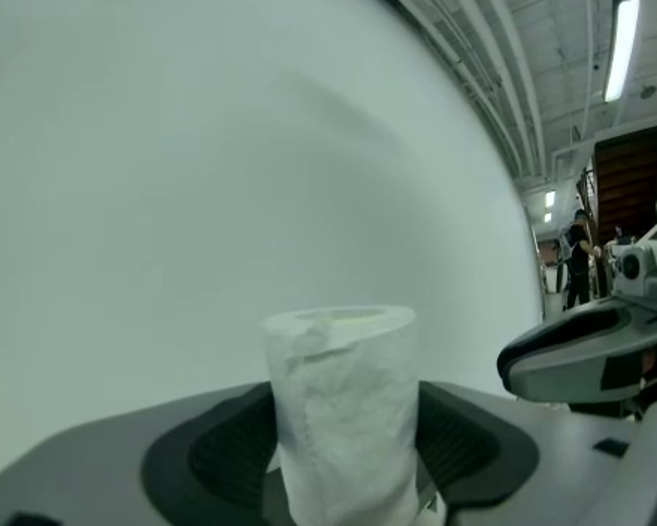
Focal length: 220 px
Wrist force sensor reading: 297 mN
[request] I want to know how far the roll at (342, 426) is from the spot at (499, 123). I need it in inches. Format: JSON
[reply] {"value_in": 91.7}
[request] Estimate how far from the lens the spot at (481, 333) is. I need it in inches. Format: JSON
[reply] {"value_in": 17.9}
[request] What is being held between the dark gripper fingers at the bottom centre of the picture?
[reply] It is a white paper roll, like a roll of toilet paper or paper towel.
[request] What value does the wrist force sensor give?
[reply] The wrist force sensor reads 297 mN.
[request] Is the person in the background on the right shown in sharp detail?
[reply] No, the person is small and blurry, with little detail visible.
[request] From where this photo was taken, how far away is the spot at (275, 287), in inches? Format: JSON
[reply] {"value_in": 6.7}
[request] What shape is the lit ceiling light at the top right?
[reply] A long, thin rectangle
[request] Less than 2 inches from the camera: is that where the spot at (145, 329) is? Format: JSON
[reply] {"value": false}
